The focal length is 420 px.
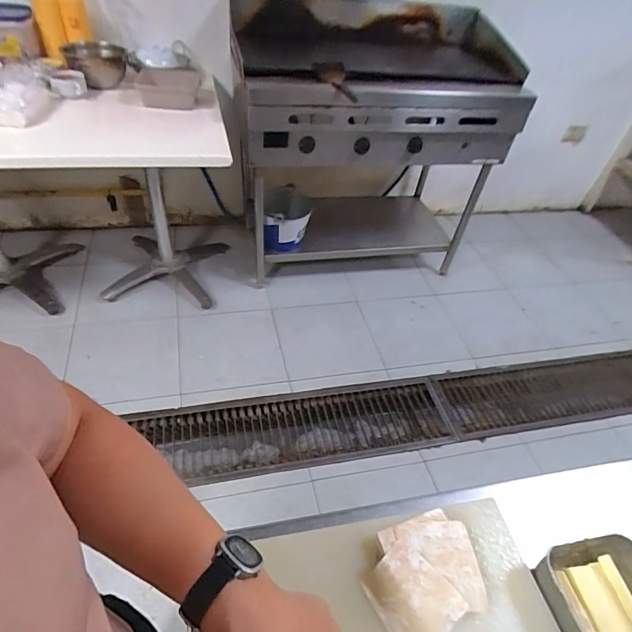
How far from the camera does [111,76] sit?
1.590 meters

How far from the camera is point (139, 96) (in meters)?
1.490

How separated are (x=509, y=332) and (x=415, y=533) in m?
1.850

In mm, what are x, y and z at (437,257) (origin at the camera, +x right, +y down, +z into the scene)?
(628, -298, 2193)

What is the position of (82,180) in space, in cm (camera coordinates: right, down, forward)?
(-122.2, -70.2, 218.8)

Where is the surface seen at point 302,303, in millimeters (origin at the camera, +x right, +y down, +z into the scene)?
(-66, -56, 1991)

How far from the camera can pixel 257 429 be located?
5.443ft

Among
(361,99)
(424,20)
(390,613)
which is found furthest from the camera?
(424,20)

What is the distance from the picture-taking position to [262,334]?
1844 mm

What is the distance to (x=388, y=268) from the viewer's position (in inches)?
87.90

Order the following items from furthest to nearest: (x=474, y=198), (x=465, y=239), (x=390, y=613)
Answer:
(x=465, y=239) → (x=474, y=198) → (x=390, y=613)

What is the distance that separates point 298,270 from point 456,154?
3.011 ft

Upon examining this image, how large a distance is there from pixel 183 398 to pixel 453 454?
103.7 cm

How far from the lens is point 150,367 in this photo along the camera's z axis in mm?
1680

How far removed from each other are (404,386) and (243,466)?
2.382 ft

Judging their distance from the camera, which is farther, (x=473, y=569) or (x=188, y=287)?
(x=188, y=287)

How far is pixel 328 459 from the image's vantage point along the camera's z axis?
142.6cm

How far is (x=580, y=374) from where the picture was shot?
6.485 ft

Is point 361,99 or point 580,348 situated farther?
point 580,348

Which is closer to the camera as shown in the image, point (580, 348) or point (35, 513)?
point (35, 513)

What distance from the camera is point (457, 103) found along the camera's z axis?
1.494 m

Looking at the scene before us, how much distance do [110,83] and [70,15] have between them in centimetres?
31.2

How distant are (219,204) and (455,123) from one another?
1434 millimetres
